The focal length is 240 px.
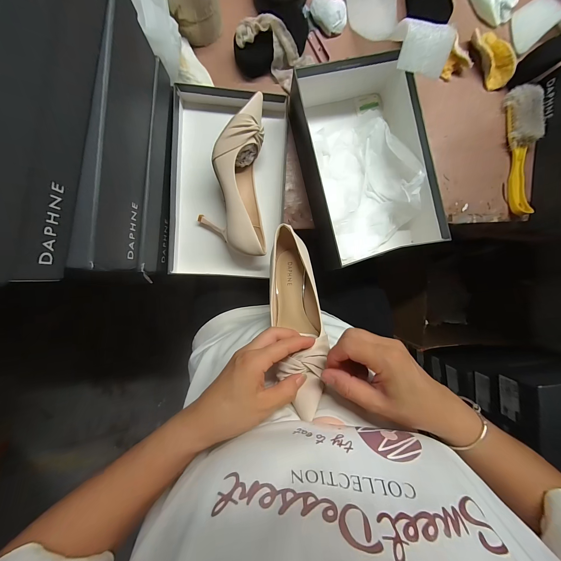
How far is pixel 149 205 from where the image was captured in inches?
13.84

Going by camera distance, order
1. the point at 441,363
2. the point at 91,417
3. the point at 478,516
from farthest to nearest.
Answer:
the point at 91,417 > the point at 441,363 > the point at 478,516

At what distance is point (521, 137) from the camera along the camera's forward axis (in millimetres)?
440

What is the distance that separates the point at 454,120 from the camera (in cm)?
46.9

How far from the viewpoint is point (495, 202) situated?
1.532 ft

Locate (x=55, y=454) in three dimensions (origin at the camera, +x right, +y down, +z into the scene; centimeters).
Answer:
(-97.4, 75.2, 105.5)

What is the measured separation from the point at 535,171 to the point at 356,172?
35.6 cm

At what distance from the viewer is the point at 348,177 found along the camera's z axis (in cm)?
42.6

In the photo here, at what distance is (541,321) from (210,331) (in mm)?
1003

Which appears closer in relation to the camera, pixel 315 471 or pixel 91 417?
pixel 315 471

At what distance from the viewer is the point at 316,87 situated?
17.62 inches

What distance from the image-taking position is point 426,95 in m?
0.461

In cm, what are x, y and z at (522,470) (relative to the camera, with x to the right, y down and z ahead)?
(23.7, 18.5, 23.8)

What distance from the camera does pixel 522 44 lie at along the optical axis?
0.445 m

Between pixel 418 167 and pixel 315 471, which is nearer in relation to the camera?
pixel 315 471

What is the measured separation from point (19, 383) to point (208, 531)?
1.341 m

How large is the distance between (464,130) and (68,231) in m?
0.659

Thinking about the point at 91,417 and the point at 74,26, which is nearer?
the point at 74,26

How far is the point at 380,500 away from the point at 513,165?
60.1cm

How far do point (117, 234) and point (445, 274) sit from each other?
1.157 meters

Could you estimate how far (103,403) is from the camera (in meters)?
1.127

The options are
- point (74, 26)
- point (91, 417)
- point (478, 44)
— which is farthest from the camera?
point (91, 417)

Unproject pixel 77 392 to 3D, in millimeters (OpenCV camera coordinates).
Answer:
(-903, 498, 1084)
